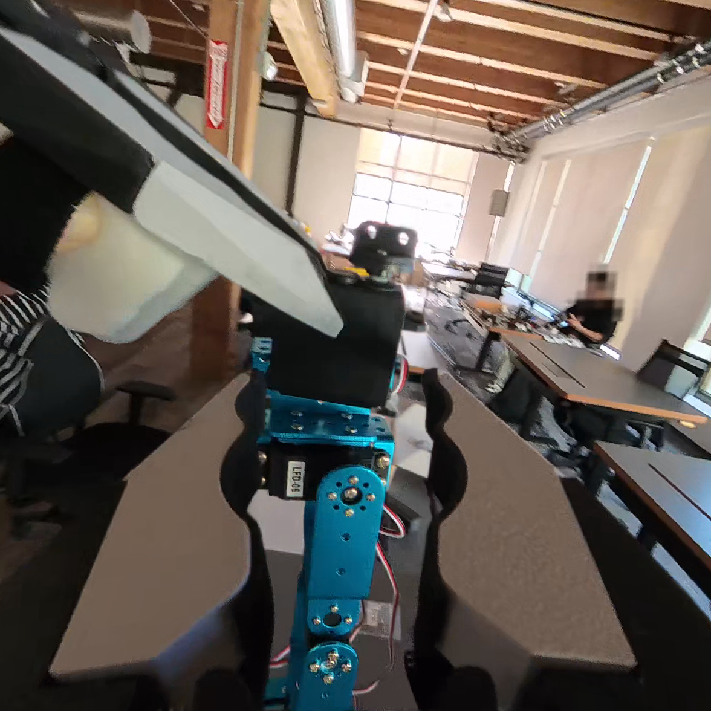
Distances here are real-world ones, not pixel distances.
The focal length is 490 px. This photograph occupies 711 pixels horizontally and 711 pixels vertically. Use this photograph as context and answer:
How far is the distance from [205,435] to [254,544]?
34mm

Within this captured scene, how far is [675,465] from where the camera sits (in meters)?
2.023

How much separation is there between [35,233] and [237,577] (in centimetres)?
10.2

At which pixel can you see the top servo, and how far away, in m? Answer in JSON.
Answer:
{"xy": [337, 355], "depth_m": 0.160}

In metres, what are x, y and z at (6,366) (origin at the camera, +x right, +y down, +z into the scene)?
(-1.061, 0.054, 1.482)

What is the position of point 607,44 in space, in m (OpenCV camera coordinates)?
(2.330, -2.791, 4.944)

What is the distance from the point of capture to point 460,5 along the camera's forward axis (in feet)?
16.046

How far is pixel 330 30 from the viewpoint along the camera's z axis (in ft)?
16.056

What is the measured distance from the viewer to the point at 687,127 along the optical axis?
5353mm

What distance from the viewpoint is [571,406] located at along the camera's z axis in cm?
258.7

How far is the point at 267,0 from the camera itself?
10.386 feet

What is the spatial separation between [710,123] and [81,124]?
6345mm

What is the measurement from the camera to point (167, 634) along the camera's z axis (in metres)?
0.061

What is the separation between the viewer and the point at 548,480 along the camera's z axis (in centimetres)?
8.9
